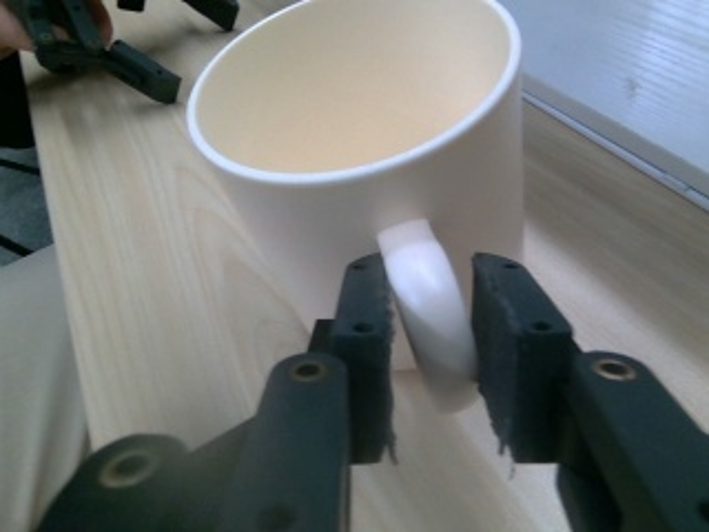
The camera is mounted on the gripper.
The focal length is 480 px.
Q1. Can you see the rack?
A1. no

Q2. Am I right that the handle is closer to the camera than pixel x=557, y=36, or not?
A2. yes

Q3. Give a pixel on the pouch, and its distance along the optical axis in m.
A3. no pouch visible

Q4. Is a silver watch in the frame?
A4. no

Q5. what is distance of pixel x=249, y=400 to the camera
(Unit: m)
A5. 0.169

